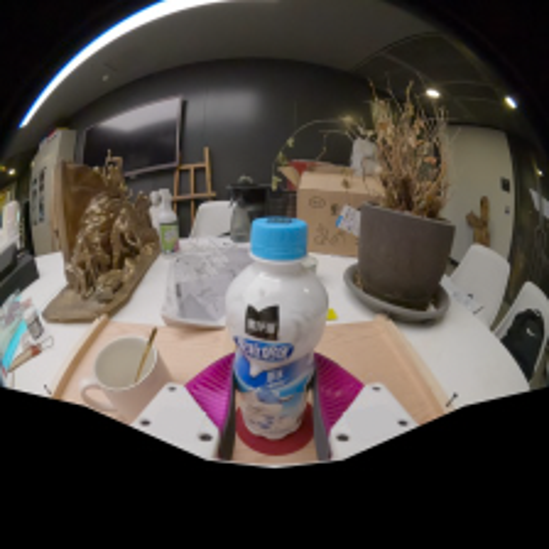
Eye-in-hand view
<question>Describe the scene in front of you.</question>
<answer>You're facing a white table in a dark-walled room, with a blue-capped bottle between your gripper's fingers above a light wooden tray. Around it are a white mug, a bronze-coloured sculpture, a cardboard box and a dried-looking plant in a dark pot. White chairs, a wall-mounted screen and a wooden easel are visible further back.</answer>
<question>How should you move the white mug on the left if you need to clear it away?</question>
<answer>Grip it gently by its handle or sides and keep it upright, so the thin stick inside doesn't fall out and any liquid doesn't spill.</answer>
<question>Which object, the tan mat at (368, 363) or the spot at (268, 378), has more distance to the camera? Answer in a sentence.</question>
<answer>I think the tan mat at (368, 363).</answer>
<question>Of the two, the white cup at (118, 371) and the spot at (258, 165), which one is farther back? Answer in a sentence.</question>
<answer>The farther one is the spot at (258, 165).</answer>
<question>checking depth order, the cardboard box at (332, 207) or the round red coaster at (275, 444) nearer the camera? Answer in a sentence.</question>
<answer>I'd say the round red coaster.</answer>
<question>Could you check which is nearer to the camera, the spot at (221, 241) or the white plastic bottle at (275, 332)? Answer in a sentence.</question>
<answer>The white plastic bottle at (275, 332) is closest.</answer>
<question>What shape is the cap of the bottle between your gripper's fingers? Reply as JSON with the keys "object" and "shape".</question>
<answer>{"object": "bottle cap", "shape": "cylindrical"}</answer>
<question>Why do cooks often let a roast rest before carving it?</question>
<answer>Resting lets the juices settle back through the meat, so less runs out when it's cut.</answer>
